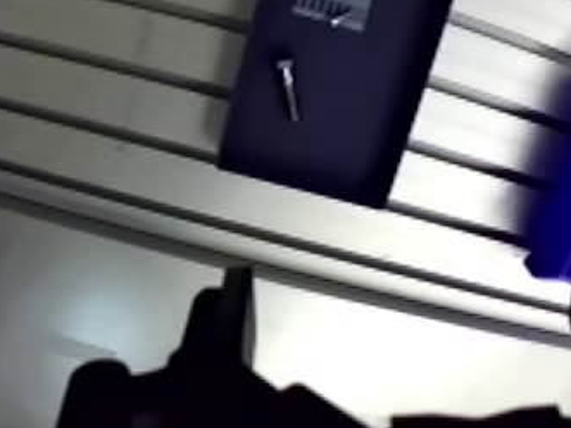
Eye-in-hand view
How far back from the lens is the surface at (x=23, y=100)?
47.3 cm.

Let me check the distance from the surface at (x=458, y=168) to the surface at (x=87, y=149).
28.3 cm.

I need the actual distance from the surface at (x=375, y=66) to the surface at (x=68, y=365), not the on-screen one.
35.7 cm.

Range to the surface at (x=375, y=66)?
45.8 cm.

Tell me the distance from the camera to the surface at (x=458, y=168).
49.2 cm.

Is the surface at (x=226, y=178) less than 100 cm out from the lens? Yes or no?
Yes.

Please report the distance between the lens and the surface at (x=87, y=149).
48.8 cm.

